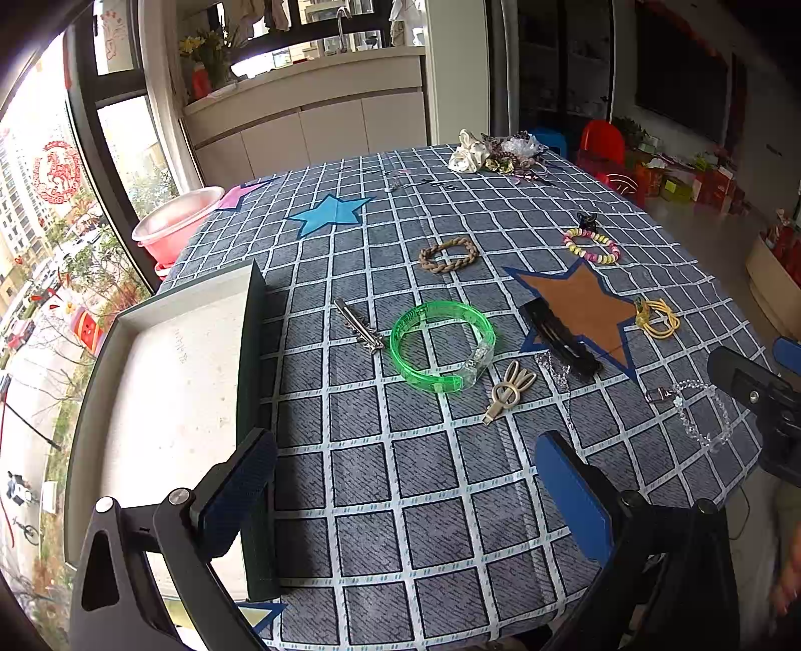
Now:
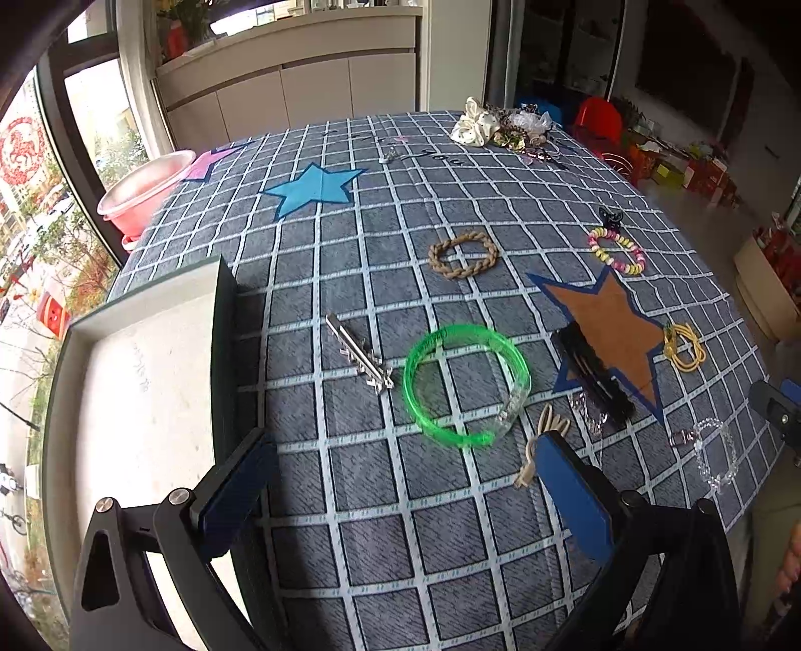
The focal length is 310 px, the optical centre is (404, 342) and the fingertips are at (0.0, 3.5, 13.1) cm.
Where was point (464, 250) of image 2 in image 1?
[449, 253]
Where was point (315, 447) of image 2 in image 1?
[319, 394]
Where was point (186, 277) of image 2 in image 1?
[224, 277]
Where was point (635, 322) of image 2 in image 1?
[605, 300]
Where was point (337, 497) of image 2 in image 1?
[332, 430]
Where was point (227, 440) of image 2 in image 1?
[250, 392]
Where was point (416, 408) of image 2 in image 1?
[400, 361]
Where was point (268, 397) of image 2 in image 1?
[286, 360]
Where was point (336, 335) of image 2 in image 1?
[342, 314]
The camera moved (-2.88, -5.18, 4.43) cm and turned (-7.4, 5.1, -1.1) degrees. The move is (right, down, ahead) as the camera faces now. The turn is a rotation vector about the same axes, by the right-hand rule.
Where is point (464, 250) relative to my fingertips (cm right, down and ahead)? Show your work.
Same point in image 1: (449, 253)
Lens distortion: small
Corrected for the turn = (449, 253) rotated by (7.4, -5.1, 1.1) degrees = (425, 209)
Disparity in y = 209 − 250 = -41 px
Pixels from centre = 209 − 342 = -133 px
Depth = (focal length × move down − pixels from centre × move ahead) / disparity = (310 × (-5.18) − (-133) × 4.43) / (-41) = (-1605.8 − (-589.19)) / (-41) = -1016.61 / (-41) = 24.8 cm
Right of the camera ≈ 5.0 cm
Down from the camera ≈ -7.7 cm
From the fingertips = (right, down, depth) − fingertips = (5.0, -7.7, 24.8) − (0.0, 3.5, 13.1) = (5.0, -11.2, 11.7) cm
Between the fingers? no
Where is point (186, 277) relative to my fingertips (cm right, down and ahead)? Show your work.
Same point in image 1: (224, 277)
Lens distortion: large, but it mostly cancels out here
Corrected for the turn = (224, 277) rotated by (7.4, -5.1, 1.1) degrees = (179, 224)
Disparity in y = 224 − 277 = -53 px
Pixels from centre = 224 − 342 = -118 px
Depth = (focal length × move down − pixels from centre × move ahead) / disparity = (310 × (-5.18) − (-118) × 4.43) / (-53) = (-1605.8 − (-522.74)) / (-53) = -1083.06 / (-53) = 20.4 cm
Right of the camera ≈ -17.9 cm
Down from the camera ≈ -5.3 cm
From the fingertips = (right, down, depth) − fingertips = (-17.9, -5.3, 20.4) − (0.0, 3.5, 13.1) = (-17.9, -8.8, 7.3) cm
Between the fingers? no
